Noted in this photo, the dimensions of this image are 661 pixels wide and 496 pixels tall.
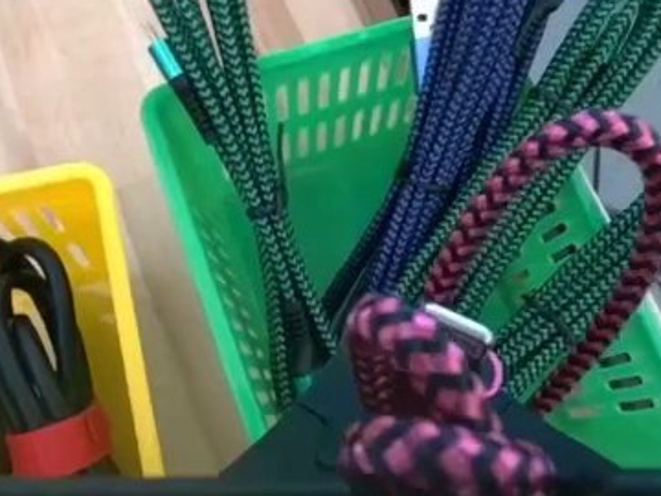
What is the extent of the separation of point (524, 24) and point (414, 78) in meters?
0.037

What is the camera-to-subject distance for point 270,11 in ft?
0.805

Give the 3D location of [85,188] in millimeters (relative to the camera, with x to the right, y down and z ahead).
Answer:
(-66, -16, 159)

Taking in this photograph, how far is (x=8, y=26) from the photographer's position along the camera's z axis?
231 mm

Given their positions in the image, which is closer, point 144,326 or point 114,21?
point 144,326

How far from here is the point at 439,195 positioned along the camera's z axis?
0.170 meters

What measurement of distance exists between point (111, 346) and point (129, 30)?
0.412 ft

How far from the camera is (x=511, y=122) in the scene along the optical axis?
167 millimetres

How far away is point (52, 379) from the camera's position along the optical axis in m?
0.153

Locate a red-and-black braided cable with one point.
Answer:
(437, 412)

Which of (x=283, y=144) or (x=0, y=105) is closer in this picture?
(x=283, y=144)

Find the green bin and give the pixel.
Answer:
(302, 285)

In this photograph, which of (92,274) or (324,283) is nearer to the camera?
(92,274)

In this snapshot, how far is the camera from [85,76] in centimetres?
22.9

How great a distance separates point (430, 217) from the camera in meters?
0.171

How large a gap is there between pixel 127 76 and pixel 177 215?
0.328 feet

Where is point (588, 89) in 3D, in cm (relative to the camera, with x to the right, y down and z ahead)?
(6.9, -4.3, 15.9)

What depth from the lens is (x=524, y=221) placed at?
0.164 metres

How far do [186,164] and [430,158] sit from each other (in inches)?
2.76
